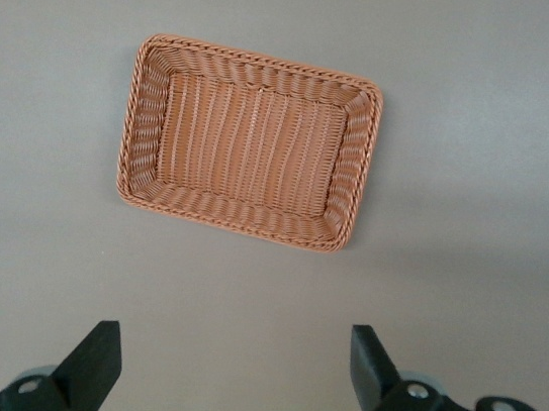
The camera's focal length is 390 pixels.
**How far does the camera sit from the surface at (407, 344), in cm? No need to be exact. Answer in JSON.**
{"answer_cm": 64}

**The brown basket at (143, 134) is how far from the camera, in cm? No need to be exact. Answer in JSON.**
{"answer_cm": 57}

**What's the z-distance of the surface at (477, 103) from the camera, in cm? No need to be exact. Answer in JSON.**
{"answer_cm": 58}

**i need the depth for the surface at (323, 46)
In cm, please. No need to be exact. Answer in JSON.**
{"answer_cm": 58}

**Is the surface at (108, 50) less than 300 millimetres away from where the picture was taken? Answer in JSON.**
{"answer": false}

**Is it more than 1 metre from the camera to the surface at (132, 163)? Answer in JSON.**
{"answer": false}

